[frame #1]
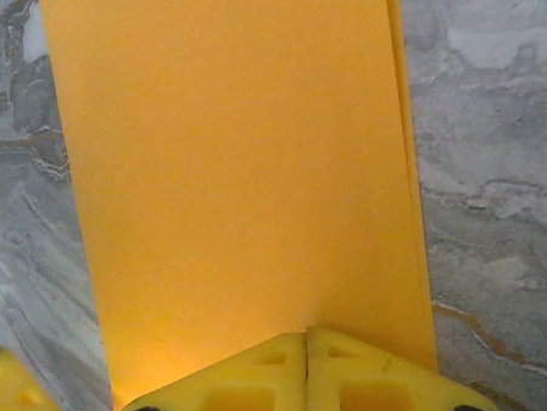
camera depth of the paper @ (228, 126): 10.0 cm.
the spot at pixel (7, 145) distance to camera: 16.5 cm.
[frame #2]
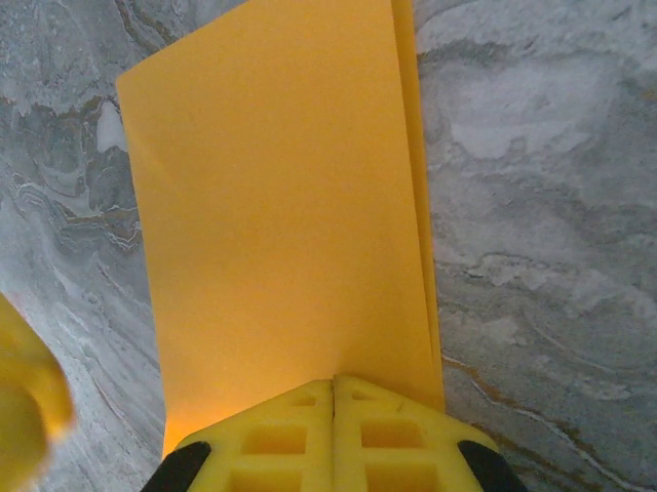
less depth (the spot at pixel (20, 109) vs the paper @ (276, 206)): The paper @ (276, 206).
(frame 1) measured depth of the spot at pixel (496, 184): 7.0 cm.
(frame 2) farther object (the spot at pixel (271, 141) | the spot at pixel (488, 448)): The spot at pixel (271, 141).
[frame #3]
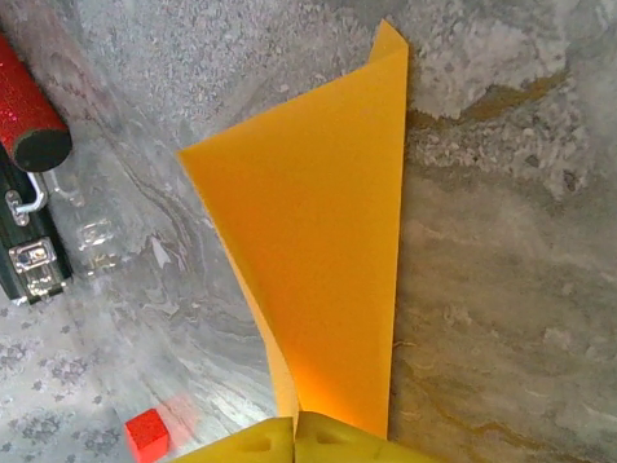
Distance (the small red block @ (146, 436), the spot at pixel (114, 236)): 20.4 cm.
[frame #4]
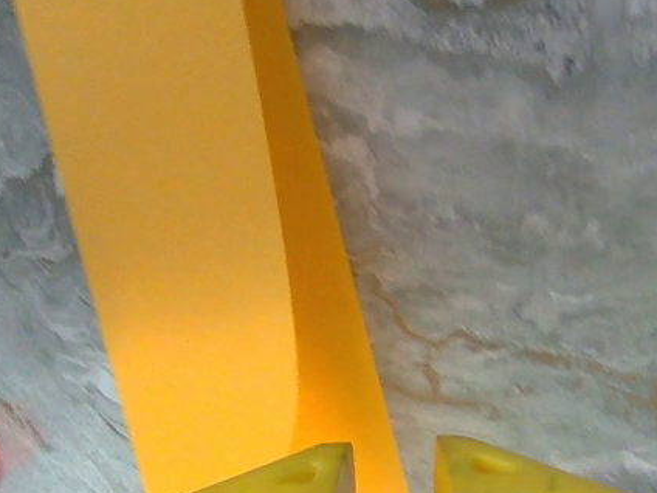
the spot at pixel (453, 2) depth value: 12.1 cm.
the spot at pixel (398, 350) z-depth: 15.0 cm.
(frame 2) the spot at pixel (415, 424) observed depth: 7.0 cm.
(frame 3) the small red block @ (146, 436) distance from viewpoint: 43.3 cm.
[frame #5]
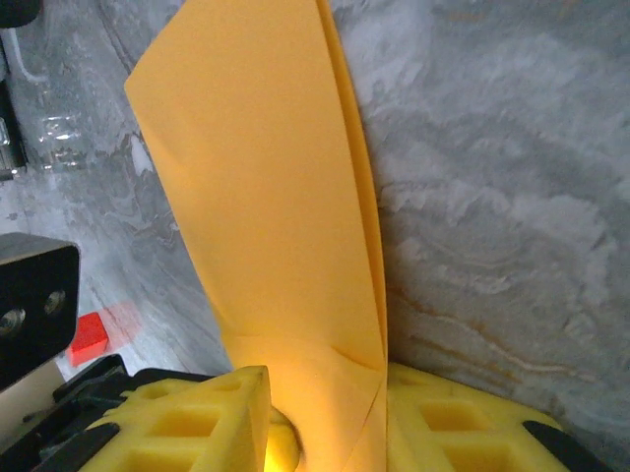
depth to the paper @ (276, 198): 10.3 cm.
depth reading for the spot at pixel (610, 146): 5.0 cm.
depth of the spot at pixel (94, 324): 34.6 cm.
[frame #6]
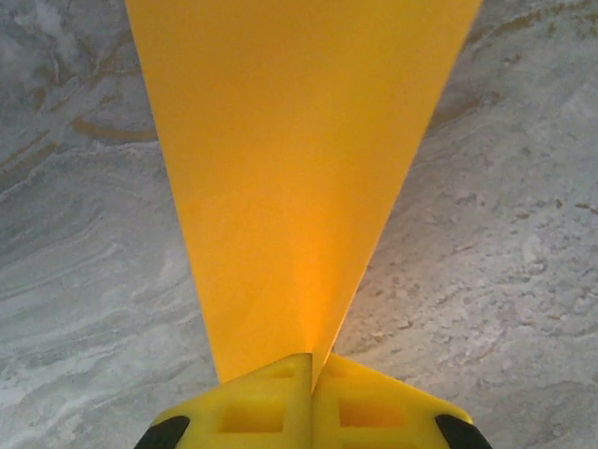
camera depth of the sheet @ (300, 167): 9.5 cm.
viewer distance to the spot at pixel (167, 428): 6.1 cm.
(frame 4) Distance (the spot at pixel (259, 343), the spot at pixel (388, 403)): 4.7 cm.
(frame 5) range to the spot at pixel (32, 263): 12.0 cm.
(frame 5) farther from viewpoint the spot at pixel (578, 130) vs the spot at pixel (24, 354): The spot at pixel (24, 354).
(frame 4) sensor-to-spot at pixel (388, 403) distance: 15.6 cm.
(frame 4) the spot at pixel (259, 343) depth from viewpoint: 18.5 cm.
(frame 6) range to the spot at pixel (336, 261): 9.5 cm.
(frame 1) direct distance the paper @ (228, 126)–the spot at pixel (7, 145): 10.3 cm.
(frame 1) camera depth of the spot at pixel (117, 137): 12.4 cm.
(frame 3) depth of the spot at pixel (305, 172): 11.1 cm.
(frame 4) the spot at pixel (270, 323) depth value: 17.9 cm.
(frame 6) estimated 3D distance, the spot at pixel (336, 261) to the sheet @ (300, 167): 2.4 cm.
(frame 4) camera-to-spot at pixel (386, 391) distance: 15.6 cm.
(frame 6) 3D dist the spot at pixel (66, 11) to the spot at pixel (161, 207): 5.5 cm.
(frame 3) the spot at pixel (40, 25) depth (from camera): 29.3 cm.
